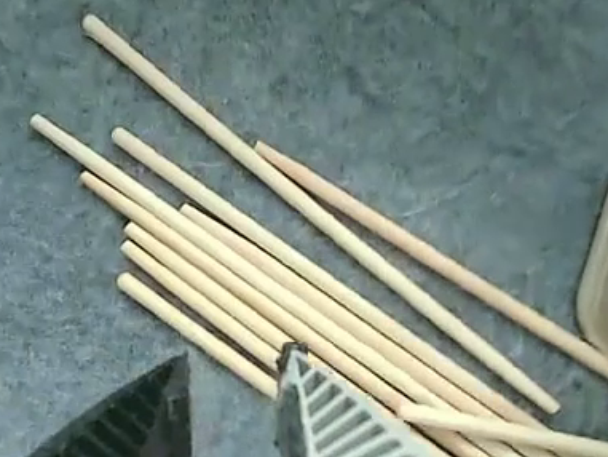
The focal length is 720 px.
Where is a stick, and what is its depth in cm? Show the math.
Position in the image: (98, 32)
Endpoints: (83, 19), (555, 412)
Apparent size = sqrt((555 - 83)**2 + (412 - 19)**2) = 614 px
True size ~ 19.6 cm
Distance = focal length * true size / apparent size = 720 * 19.6 / 614 = 23.0 cm
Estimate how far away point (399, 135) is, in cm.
23.8
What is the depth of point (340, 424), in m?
0.11
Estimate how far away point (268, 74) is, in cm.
24.0
